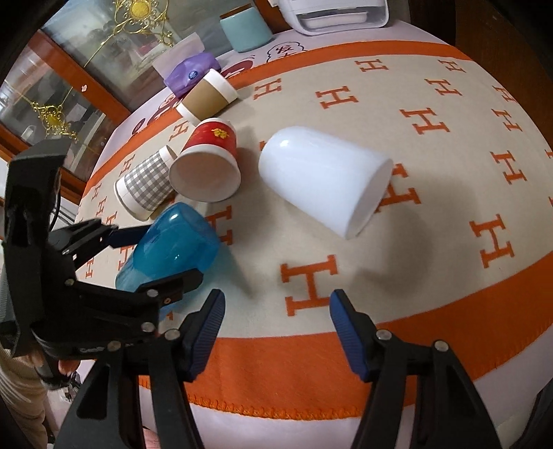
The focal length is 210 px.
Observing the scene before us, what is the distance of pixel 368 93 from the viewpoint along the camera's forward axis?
203mm

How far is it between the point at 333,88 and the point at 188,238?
25.7 cm

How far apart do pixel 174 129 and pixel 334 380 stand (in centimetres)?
44.1

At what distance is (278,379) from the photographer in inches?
5.55

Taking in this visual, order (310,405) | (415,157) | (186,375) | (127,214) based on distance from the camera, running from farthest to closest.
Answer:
(127,214) → (415,157) → (310,405) → (186,375)

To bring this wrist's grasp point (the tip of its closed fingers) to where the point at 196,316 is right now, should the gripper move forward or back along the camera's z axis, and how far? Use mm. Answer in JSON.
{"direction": "back", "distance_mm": 38}

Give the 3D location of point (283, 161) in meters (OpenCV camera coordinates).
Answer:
(0.005, -0.055, 0.146)

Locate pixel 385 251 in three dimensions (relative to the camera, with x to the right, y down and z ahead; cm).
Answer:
(8.3, 1.1, 14.7)

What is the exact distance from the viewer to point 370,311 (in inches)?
5.40

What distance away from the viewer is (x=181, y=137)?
30.4cm

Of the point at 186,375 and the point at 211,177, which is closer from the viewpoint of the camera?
the point at 186,375

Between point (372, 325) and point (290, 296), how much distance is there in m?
0.085

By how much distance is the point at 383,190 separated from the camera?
14.9cm

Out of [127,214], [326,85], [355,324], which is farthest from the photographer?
[127,214]

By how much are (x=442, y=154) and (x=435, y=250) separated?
0.337ft

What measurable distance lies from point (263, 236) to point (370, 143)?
0.457ft

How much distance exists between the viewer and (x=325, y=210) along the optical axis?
130 mm

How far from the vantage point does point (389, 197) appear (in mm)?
158

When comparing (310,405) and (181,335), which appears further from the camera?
(310,405)

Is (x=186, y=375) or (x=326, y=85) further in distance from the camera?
(x=326, y=85)

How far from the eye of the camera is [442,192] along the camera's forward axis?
0.141 m

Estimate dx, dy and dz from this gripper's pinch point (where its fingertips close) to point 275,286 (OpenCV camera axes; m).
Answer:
(-0.002, 0.003, 0.039)

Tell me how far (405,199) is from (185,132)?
0.341m

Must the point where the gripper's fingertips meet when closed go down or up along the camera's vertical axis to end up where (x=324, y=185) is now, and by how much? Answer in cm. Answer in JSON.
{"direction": "up", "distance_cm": 6.9}

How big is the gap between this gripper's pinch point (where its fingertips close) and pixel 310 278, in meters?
0.041

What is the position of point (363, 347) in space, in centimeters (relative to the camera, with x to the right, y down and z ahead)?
(3.4, 4.3, 7.0)

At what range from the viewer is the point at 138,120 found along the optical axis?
477mm
